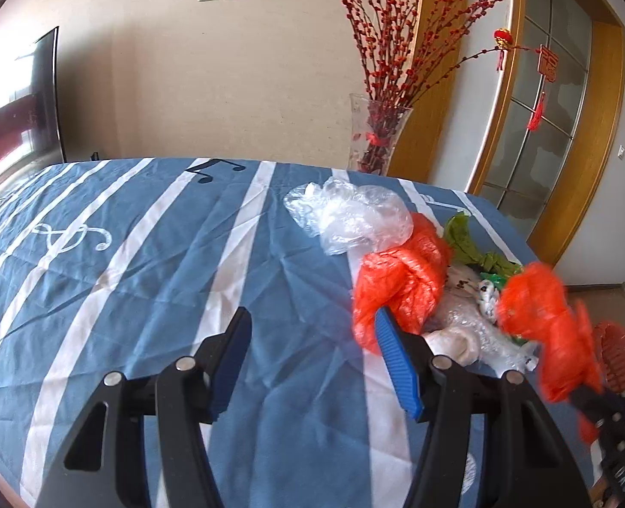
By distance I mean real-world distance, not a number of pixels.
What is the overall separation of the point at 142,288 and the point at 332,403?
0.190 metres

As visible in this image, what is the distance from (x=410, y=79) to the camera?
1.286 ft

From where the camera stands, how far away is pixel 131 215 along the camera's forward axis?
0.953 ft

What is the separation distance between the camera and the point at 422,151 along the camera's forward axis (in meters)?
0.791

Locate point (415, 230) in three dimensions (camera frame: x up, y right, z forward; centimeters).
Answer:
(2.3, 10.0, 24.4)

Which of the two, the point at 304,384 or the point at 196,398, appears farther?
the point at 304,384

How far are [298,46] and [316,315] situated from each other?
76.0 cm

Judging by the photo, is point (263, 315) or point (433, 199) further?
point (433, 199)

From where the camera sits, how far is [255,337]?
0.632 ft

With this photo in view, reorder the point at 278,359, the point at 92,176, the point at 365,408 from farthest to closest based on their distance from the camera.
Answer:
the point at 92,176, the point at 278,359, the point at 365,408

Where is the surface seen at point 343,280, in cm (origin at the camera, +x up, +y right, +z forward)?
(-2.6, 3.0, 25.1)

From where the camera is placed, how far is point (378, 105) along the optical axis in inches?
17.22

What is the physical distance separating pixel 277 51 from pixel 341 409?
841mm

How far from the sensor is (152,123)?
72.1 cm

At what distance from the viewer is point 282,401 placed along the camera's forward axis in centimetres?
15.6

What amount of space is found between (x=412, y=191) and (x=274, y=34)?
61.6cm

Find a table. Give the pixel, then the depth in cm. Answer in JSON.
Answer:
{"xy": [101, 242], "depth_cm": 24.3}

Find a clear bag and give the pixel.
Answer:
[350, 216]

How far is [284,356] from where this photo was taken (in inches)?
7.18
